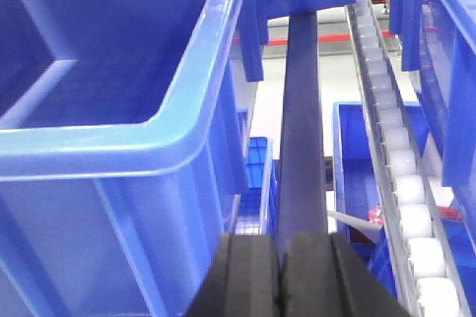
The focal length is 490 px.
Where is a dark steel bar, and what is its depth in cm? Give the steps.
Pixel: (303, 133)
Endpoints: (281, 132), (322, 132)
Apparent size = 322 − 281 = 41 px
Real size ≈ 3.8 cm
Distance = focal length × real size / apparent size = 490 × 3.8 / 41 = 45.4 cm
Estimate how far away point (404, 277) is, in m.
0.348
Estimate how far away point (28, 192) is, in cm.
21.8
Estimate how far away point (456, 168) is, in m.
0.368
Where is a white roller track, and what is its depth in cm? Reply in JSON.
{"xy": [405, 200], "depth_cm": 40.4}
